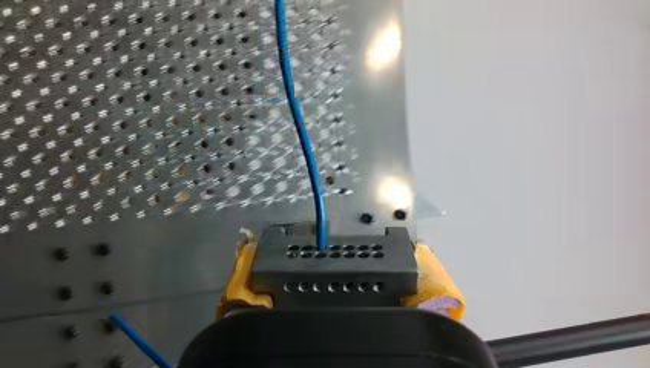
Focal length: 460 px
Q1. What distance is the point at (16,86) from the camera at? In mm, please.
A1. Somewhere near 348 mm.

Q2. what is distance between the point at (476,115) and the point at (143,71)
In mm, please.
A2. The distance is about 285 mm.

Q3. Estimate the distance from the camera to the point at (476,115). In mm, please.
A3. I'd estimate 418 mm.

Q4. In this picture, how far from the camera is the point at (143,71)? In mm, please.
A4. Roughly 364 mm from the viewpoint.

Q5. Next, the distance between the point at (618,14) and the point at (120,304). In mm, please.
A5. Roughly 508 mm.

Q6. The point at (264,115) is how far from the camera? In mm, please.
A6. I'd estimate 377 mm.

